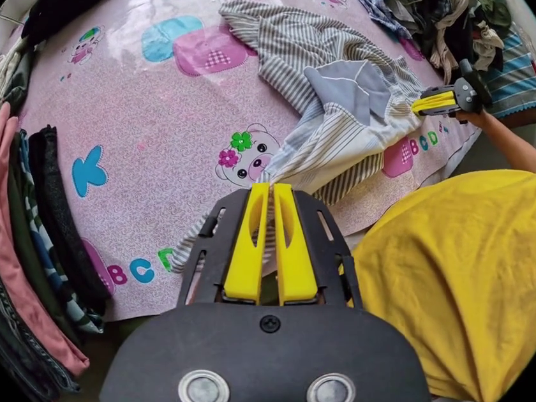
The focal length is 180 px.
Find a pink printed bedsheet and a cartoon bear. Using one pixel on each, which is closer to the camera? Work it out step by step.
Pink printed bedsheet: at (144, 92), depth ≈ 30.3 cm
Cartoon bear: at (250, 152), depth ≈ 34.1 cm
Compare the depths: 30.3 < 34.1
Closer to the camera: pink printed bedsheet
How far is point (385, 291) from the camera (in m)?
0.220
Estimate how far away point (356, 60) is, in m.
0.357
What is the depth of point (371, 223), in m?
0.362
